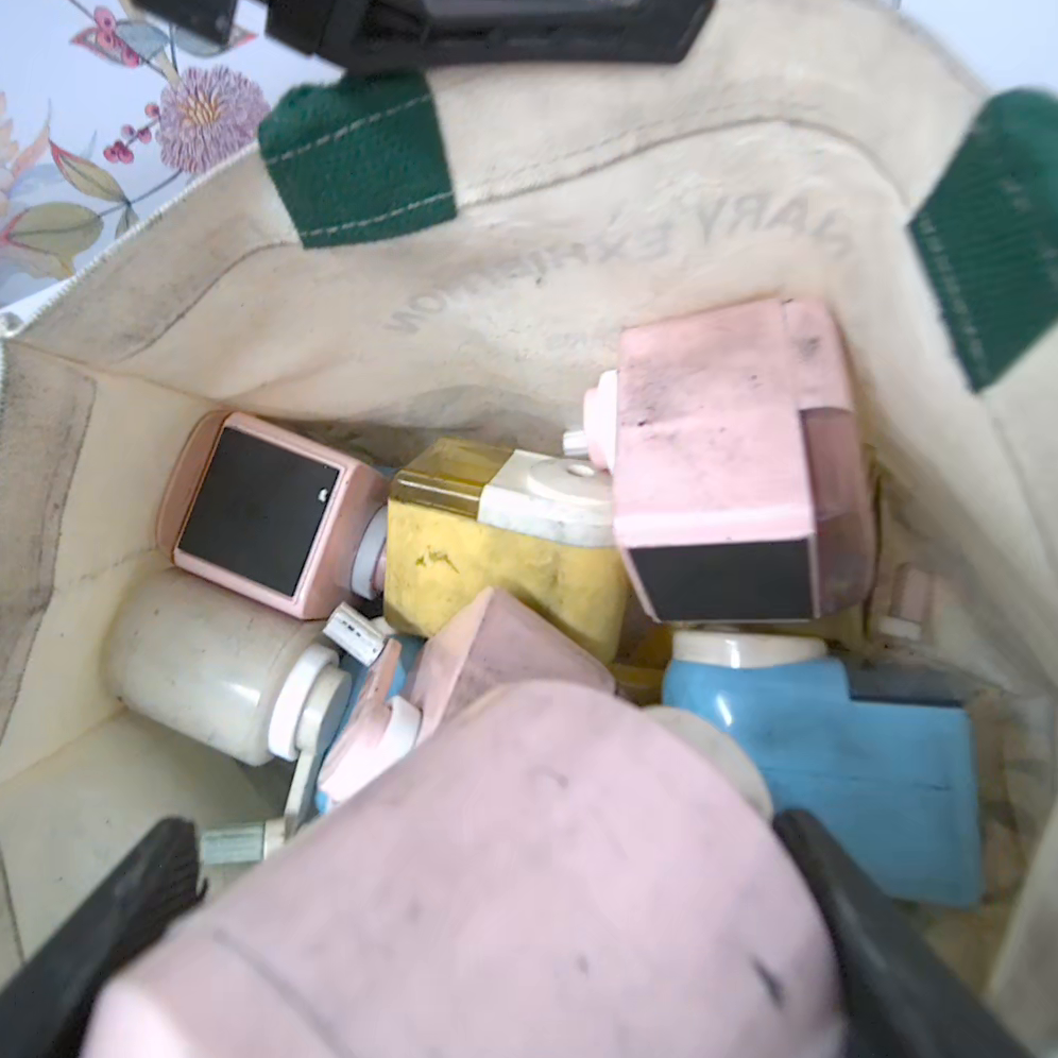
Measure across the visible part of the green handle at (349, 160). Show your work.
Actual span ≈ 3.9 cm
Edge pixels: (271, 178), (442, 141)
Span in the image = √((442 − 271)² + (178 − 141)²) = 175 px
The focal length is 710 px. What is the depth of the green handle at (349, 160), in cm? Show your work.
Distance from the camera = focal length × actual span ÷ span in the image = 710 × 3.9 ÷ 175 = 15.8 cm
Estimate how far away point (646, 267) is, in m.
0.20
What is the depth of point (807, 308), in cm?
20.4
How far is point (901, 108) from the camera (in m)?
0.15
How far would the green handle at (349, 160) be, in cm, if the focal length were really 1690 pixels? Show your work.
Distance from the camera = focal length × actual span ÷ span in the image = 1690 × 3.9 ÷ 175 = 37.7 cm
